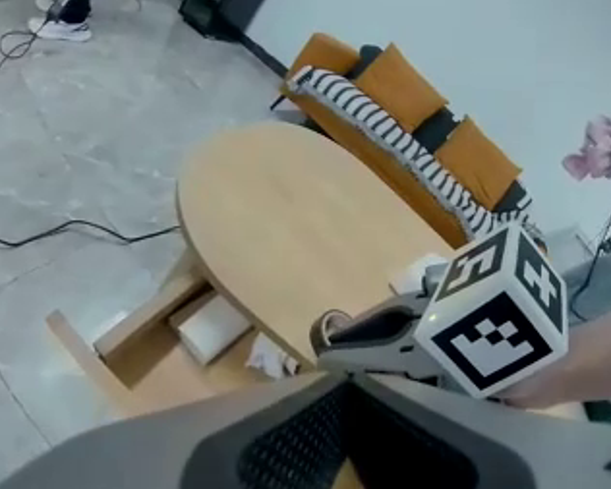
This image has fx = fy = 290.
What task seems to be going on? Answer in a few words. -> Handling something at a table
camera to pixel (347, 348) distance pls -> ~0.235 m
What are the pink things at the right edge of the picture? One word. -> Flowers
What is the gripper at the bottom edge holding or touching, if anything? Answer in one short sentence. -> It doesn't clearly appear to be holding anything.
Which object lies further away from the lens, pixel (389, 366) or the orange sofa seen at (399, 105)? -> the orange sofa seen at (399, 105)
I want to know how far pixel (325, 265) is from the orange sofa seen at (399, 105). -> ~1.606 m
